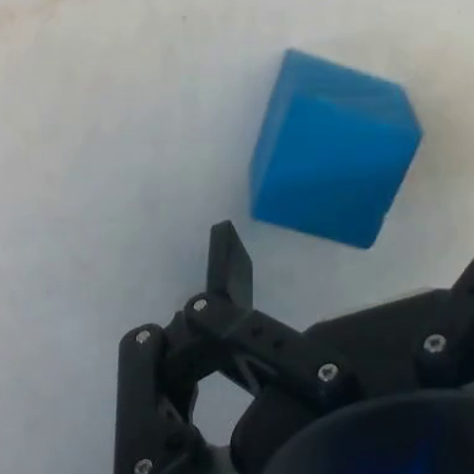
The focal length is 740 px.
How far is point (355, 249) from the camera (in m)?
0.342
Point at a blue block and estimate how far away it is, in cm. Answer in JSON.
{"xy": [340, 134], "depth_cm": 25.5}
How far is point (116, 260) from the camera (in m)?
0.344
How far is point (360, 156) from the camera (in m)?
0.259
